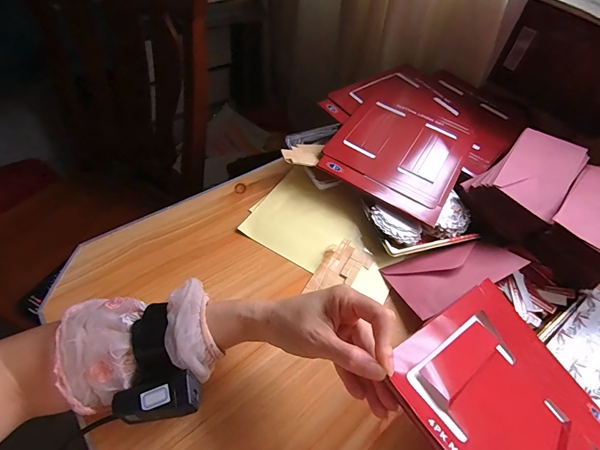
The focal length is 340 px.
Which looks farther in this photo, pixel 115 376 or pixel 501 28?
pixel 501 28

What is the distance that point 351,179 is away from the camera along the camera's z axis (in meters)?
0.53

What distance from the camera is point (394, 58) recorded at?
77.5 cm

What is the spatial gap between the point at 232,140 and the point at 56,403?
1063mm

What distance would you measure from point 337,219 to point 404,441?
290mm

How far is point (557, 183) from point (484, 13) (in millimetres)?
354

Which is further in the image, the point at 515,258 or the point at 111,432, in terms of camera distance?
the point at 515,258

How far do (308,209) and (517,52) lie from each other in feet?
1.69

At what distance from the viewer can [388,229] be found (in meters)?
0.48

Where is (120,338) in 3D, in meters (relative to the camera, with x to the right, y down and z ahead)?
(-0.159, 0.101, 0.304)

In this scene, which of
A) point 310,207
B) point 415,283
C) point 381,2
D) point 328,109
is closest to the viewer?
point 415,283

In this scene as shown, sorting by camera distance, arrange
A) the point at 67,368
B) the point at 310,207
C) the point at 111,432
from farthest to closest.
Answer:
the point at 310,207, the point at 111,432, the point at 67,368

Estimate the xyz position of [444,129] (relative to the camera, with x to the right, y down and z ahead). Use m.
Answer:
(0.260, -0.171, 0.615)

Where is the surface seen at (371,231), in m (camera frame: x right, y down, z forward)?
(0.106, 0.009, 0.506)

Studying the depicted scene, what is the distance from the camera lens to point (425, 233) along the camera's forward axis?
0.51 metres

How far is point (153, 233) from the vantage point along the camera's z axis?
0.46 meters

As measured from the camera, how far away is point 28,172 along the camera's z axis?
3.378 ft

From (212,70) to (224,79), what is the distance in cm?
6.8

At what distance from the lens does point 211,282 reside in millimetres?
433

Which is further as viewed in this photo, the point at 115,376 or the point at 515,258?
the point at 515,258

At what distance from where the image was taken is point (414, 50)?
75.2 centimetres

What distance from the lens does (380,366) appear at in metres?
0.26

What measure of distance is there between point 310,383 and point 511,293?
0.29 meters
